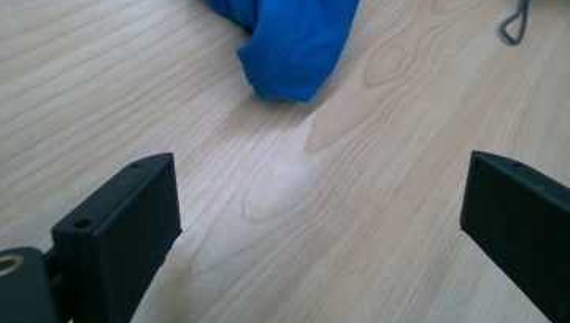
How far is pixel x=157, y=180 from where the picture was taken? Measure in cm.
8.2
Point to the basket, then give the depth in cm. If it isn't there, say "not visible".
not visible
